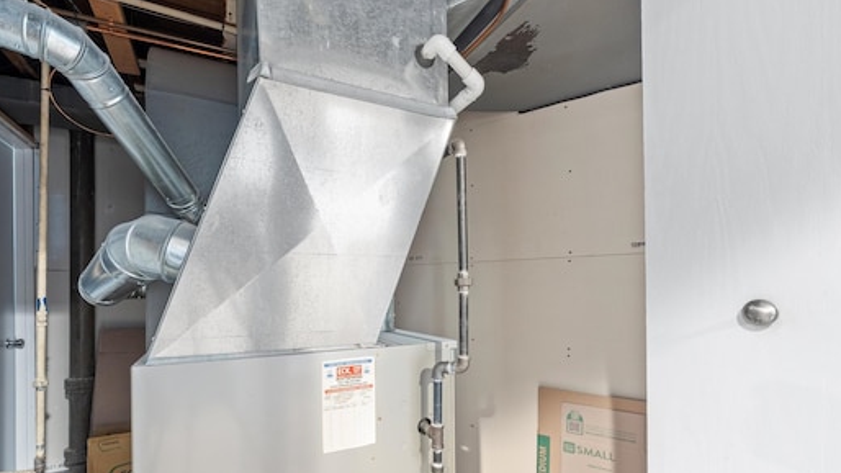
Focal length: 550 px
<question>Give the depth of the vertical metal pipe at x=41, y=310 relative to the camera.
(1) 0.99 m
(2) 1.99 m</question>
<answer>(2) 1.99 m</answer>
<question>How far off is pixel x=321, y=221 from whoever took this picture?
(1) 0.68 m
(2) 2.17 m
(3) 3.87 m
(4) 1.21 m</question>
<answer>(4) 1.21 m</answer>
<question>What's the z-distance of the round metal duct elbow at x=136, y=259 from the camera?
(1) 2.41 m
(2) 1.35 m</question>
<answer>(2) 1.35 m</answer>
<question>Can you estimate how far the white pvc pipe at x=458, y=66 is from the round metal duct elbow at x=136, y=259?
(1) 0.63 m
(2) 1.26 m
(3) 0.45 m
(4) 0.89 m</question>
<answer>(4) 0.89 m</answer>
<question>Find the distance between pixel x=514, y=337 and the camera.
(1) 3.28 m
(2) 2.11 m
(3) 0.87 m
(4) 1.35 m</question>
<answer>(2) 2.11 m</answer>
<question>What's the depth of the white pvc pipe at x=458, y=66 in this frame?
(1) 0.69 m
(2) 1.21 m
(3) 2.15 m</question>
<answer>(2) 1.21 m</answer>
